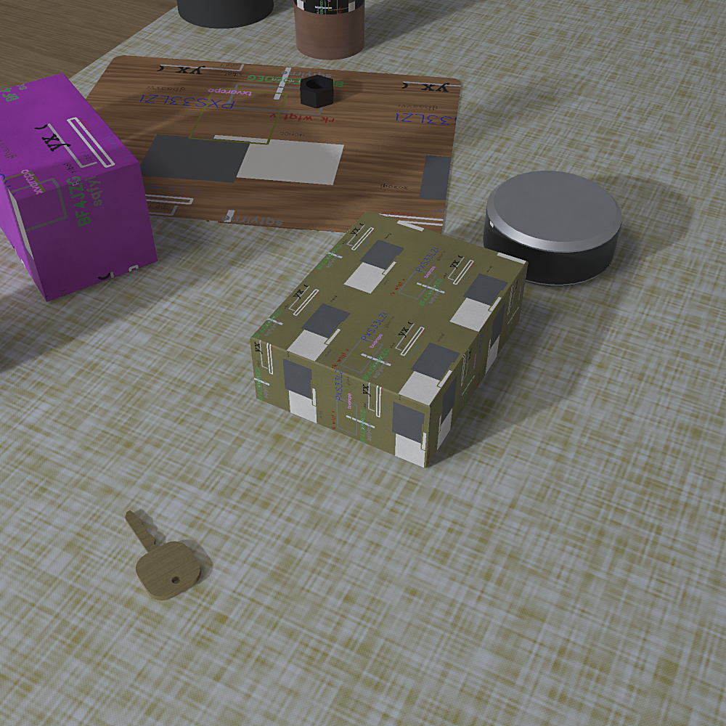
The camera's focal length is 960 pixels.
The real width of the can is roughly eight centimetres.
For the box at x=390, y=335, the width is twelve centimetres.
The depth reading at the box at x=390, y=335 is fifty centimetres.
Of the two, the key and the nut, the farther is the nut.
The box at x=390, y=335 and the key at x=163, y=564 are sixteen centimetres apart.
